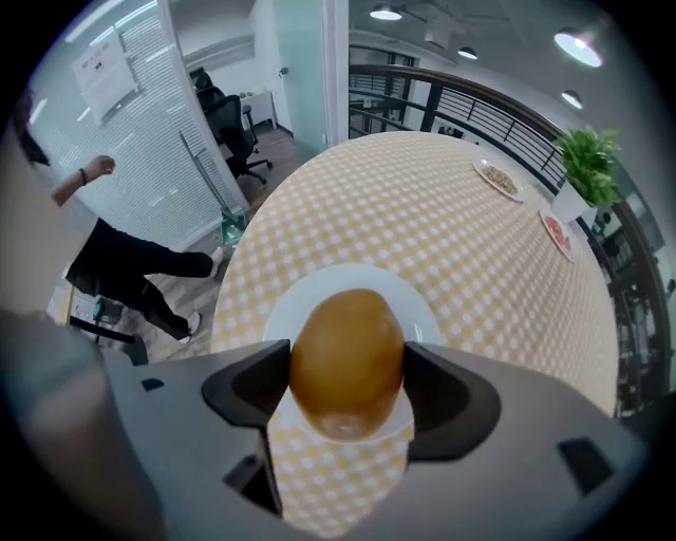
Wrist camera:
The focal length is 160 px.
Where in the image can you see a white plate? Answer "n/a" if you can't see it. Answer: 316,292
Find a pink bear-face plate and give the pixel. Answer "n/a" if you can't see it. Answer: n/a
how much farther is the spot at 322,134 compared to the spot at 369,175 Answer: 95.4 cm
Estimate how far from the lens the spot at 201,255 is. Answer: 83.1 cm
